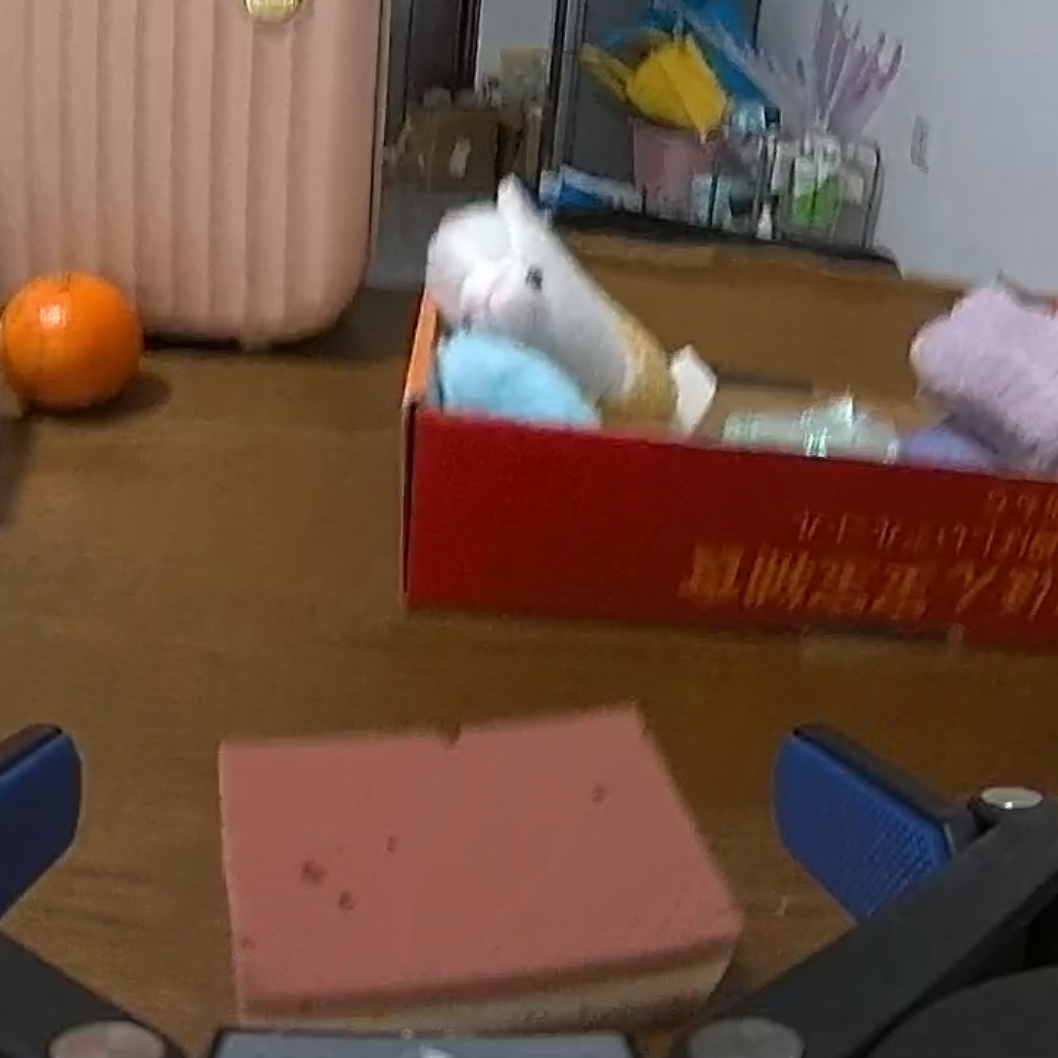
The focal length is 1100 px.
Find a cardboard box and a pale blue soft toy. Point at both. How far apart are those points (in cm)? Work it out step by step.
Cardboard box: pixel (565, 523), depth: about 32.6 cm
Pale blue soft toy: pixel (483, 371), depth: about 33.1 cm
Gap in the image plane: about 5.2 cm
Depth gap = 33.1 - 32.6 = 0.5 cm
Straight-line distance = sqrt(gap in the image plane^2 + depth gap^2) = sqrt(5.2^2 + 0.5^2) = 5.2 cm
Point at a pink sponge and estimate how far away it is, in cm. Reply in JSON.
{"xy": [508, 879], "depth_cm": 20.8}
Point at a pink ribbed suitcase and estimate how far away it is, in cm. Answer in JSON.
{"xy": [102, 48], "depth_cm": 45.1}
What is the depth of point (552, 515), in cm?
32.5
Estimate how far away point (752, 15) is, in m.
2.816
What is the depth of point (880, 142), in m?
1.977
